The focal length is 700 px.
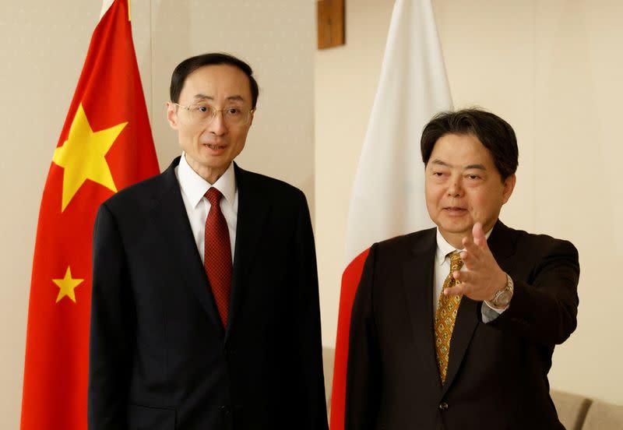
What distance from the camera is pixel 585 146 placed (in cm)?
335

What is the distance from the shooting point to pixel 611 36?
3.22 meters

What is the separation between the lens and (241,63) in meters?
1.98

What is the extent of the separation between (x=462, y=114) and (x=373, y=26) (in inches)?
108

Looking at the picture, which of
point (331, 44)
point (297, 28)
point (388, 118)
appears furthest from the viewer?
point (331, 44)

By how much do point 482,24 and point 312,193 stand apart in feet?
4.81

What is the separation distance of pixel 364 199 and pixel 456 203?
835 millimetres

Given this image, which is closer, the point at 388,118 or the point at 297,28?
the point at 388,118

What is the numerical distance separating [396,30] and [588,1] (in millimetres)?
1210

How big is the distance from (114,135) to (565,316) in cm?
175

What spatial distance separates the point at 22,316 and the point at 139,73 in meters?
1.08

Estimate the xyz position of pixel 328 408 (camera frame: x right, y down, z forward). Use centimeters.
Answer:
(10, 116, 423)

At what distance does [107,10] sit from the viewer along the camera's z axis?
8.83ft

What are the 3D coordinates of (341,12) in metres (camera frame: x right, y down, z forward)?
(0.20, -1.34, 4.64)

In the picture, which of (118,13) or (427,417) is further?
(118,13)

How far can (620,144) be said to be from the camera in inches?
126

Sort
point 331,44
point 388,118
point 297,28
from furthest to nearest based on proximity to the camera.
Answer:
1. point 331,44
2. point 297,28
3. point 388,118

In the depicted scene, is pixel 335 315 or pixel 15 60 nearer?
pixel 15 60

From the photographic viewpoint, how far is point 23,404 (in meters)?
2.54

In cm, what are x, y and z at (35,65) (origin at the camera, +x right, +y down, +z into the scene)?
(-111, -60, 281)

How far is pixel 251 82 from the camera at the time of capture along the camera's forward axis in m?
2.01

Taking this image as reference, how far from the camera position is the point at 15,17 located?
2.78 metres

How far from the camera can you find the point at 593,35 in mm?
3303
